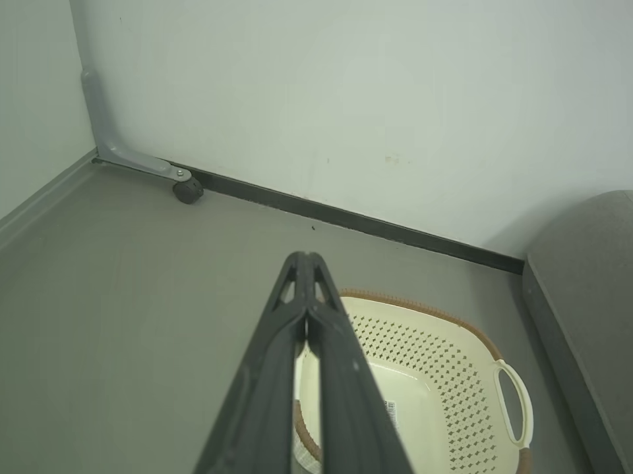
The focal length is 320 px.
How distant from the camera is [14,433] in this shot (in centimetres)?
35.6

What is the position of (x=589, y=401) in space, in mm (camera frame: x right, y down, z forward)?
(439, 265, 495)

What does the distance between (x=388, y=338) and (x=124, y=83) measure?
70.6 centimetres

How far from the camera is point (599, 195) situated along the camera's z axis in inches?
26.29

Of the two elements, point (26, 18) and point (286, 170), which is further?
point (286, 170)

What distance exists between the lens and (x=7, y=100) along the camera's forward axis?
1.445 ft

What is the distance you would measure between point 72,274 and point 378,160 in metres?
0.62

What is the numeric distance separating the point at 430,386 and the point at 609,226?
1.380 feet

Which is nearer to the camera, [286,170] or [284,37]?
[284,37]

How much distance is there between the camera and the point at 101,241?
1.927ft

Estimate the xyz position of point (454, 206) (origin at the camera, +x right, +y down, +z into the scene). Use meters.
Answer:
(0.312, -0.069, 0.733)

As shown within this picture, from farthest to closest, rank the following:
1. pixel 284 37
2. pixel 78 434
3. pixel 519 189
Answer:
pixel 519 189, pixel 284 37, pixel 78 434

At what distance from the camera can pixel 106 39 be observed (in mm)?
575

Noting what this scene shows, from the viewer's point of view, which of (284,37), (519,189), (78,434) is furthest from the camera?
(519,189)

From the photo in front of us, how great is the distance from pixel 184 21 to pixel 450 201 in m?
0.63

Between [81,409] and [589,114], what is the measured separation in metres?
0.94

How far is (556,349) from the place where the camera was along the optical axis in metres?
0.60

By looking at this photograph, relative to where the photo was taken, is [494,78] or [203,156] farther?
[203,156]

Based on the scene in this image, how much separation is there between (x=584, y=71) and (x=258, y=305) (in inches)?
26.91

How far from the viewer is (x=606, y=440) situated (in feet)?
1.48

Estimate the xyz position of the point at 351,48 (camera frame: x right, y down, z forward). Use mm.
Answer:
(59, -323, 553)

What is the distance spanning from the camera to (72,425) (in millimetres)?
382

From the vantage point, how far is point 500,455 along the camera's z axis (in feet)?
1.28
